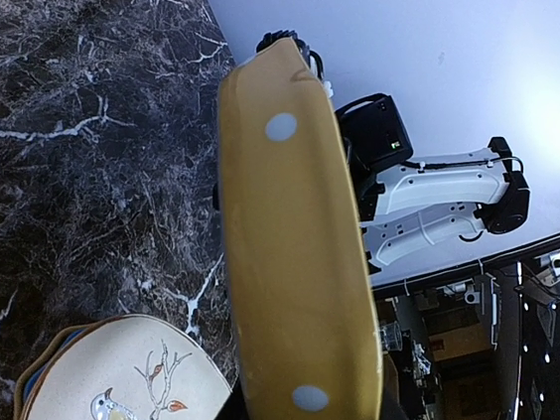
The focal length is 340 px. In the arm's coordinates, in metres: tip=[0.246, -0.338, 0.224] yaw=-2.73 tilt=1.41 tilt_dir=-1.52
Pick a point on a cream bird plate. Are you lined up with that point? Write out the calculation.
Cream bird plate: at (130, 377)
Spot straight below the gripper: (56, 377)
Error right in the picture ≈ 0.063 m
Error up in the picture ≈ 0.023 m
Picture right, in the arm's axes = (cos(yaw), sin(yaw)) = (cos(-2.73), sin(-2.73)) = (-0.916, -0.400)
Picture up, in the arm's axes = (-sin(yaw), cos(yaw)) = (0.400, -0.916)
Move = error right * picture right + error up * picture up = 0.063 * (-0.916, -0.400) + 0.023 * (0.400, -0.916) = (-0.049, -0.046) m
Target = tip + move = (0.246, -0.338) + (-0.049, -0.046) = (0.197, -0.384) m
Length of the move = sqrt((-0.049)^2 + (-0.046)^2) = 0.067 m
Lined up (within 0.02 m)? 0.067 >= 0.02, so no
